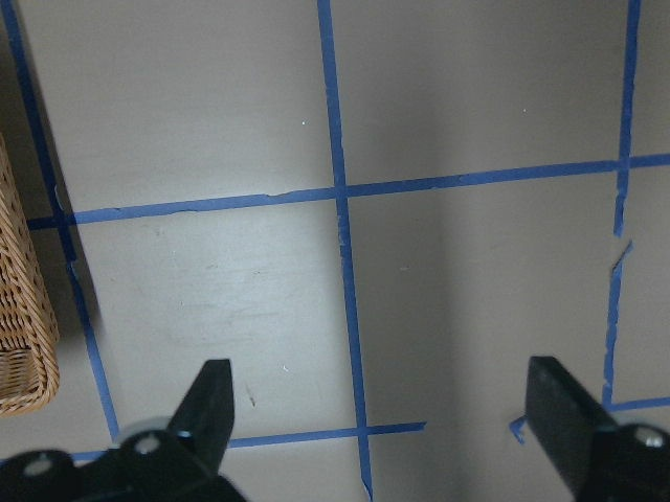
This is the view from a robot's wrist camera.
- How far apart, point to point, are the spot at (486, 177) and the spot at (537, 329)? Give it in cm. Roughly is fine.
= 15
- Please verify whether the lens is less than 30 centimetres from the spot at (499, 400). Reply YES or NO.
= NO
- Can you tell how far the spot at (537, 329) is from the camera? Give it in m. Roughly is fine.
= 0.45
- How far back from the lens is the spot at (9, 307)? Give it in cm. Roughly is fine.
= 43
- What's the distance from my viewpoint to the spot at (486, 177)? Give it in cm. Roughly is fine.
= 41
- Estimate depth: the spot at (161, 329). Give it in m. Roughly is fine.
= 0.45
